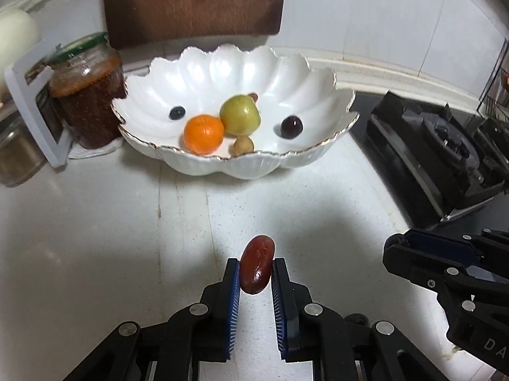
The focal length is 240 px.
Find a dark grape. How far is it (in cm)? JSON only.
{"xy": [291, 126], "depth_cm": 25.9}
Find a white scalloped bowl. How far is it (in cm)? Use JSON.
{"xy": [197, 72], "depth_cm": 31.6}
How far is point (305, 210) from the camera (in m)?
0.225
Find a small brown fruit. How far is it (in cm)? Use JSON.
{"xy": [242, 145], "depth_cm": 23.8}
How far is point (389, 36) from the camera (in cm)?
33.9
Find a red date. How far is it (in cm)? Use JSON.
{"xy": [257, 269], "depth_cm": 11.4}
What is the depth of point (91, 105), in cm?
20.8
